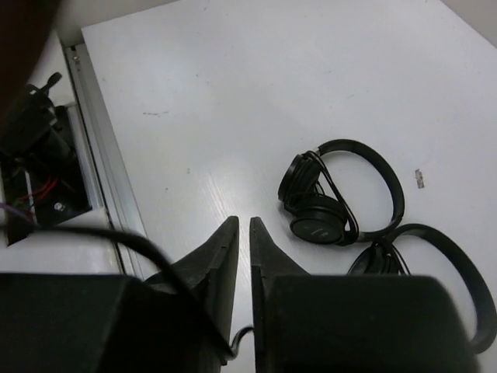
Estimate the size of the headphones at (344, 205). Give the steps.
Real size ≈ 14.1 cm
Edges: (321, 145), (358, 241)
Apparent size = √((358 − 321)² + (241 − 145)²) = 103 px
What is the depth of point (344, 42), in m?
0.57
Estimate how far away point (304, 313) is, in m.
0.03
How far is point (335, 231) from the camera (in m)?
0.36
